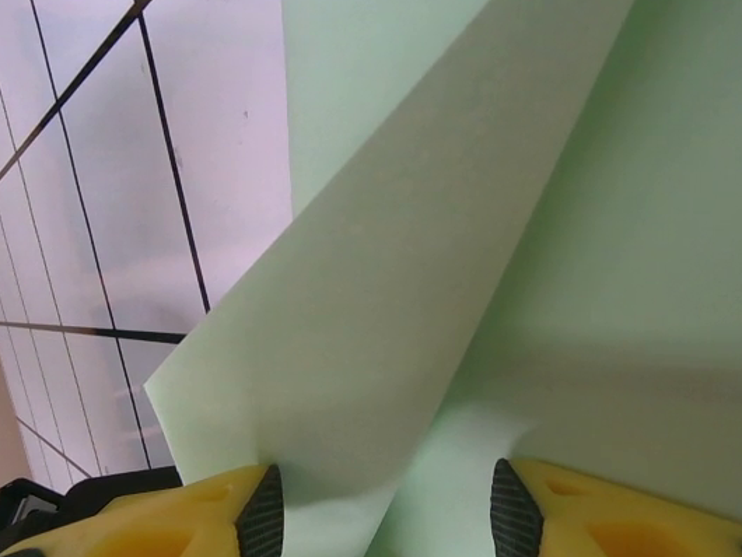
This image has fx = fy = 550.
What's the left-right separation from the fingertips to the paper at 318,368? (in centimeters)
left: 1.2 cm
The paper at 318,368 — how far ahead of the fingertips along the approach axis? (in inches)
~0.6 in
